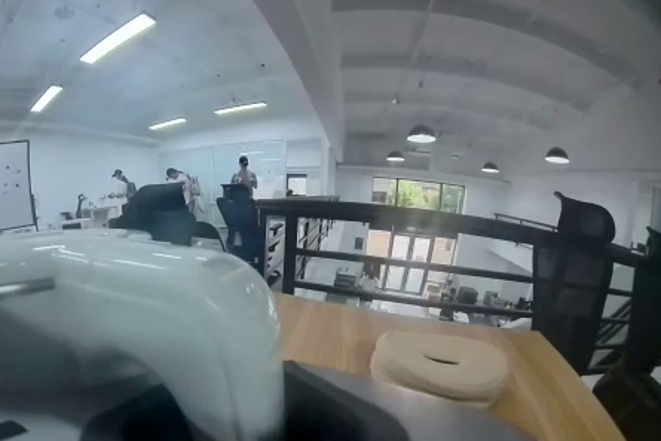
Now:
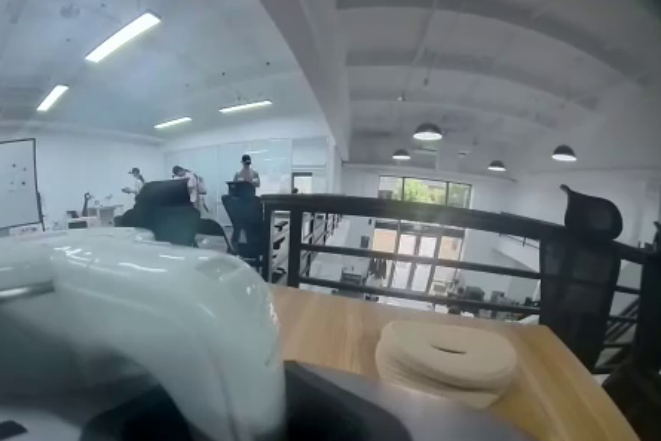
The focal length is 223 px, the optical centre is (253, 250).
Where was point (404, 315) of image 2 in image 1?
[399, 324]
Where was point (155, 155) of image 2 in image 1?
[150, 156]
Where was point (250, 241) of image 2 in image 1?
[245, 244]
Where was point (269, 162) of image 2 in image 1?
[264, 163]
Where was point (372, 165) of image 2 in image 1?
[366, 167]
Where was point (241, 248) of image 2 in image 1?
[236, 251]
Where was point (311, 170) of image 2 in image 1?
[305, 171]
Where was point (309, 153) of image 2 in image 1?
[304, 154]
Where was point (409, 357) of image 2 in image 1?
[402, 368]
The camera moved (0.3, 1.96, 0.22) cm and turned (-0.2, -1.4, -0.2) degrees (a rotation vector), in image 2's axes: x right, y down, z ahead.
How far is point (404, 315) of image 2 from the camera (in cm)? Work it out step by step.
Same point in image 1: (399, 324)
Lens distortion: too large to triangulate
Estimated depth: about 48.4 cm
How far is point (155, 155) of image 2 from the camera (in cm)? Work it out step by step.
Same point in image 1: (150, 156)
Lens distortion: too large to triangulate
Estimated depth: about 650.8 cm
